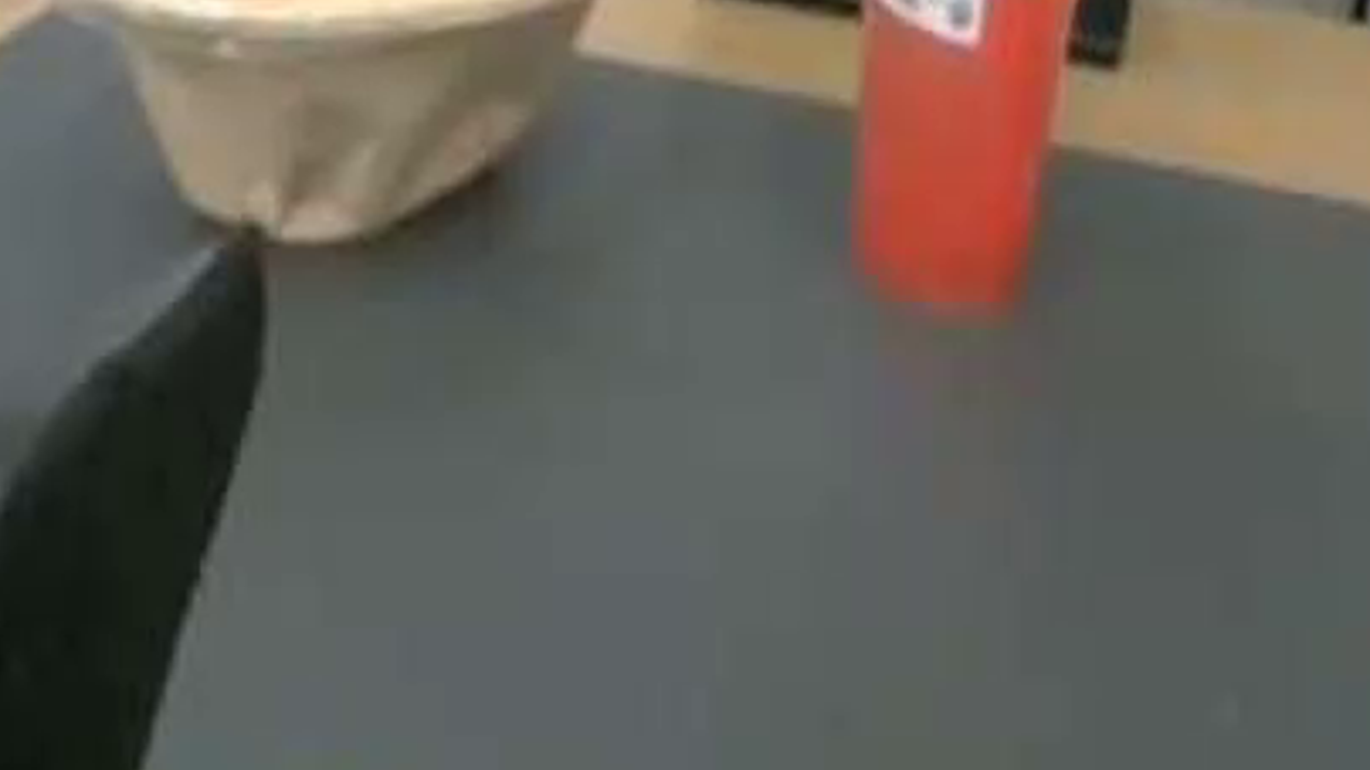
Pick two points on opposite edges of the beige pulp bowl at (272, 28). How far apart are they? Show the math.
True span ≈ 14.8 cm
Opposite edges: (69, 9), (568, 57)
Apparent span = √((568 - 69)² + (57 - 9)²) = 501 px
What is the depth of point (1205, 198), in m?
0.62
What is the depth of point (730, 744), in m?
0.33
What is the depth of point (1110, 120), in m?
0.69
